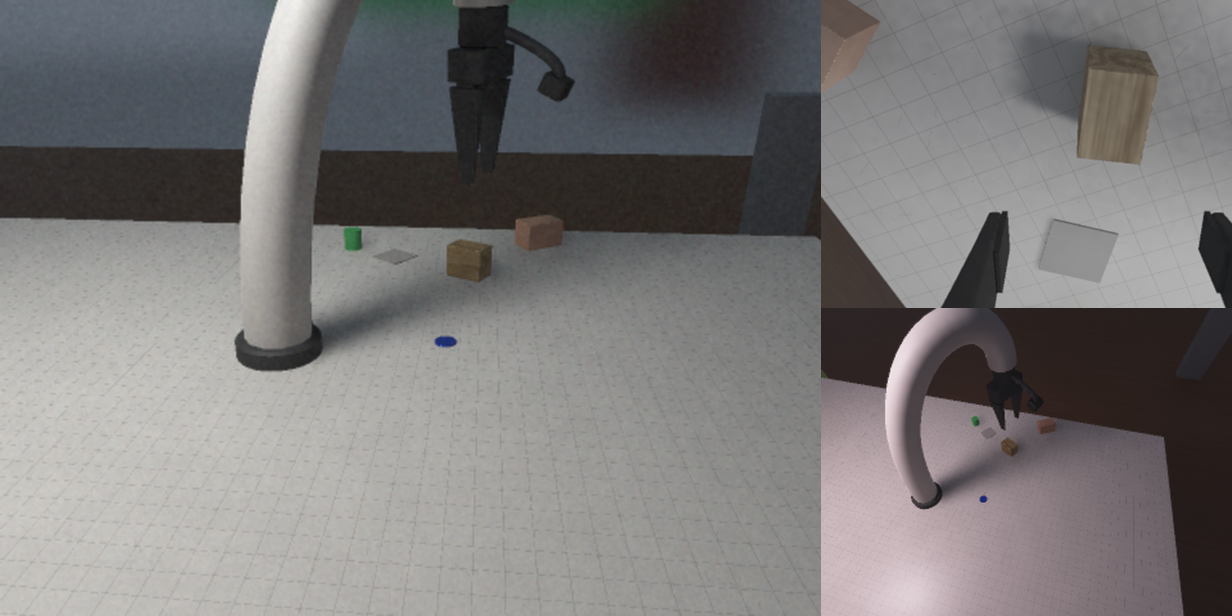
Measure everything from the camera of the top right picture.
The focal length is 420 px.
How much is the distance from the block near column 1116, row 105 to the tile near column 1077, row 250?
138 mm
Tell me how far into the scene the block near column 1116, row 105 sits, measured from the camera.
204 mm
Quick one: depth of the tile near column 1077, row 250?
306 mm
Tell me the distance from the viewpoint to the point at column 1022, row 293.
336 mm
Tell me whether the point at column 958, row 135 is closer to the camera than the point at column 1170, row 27.
no
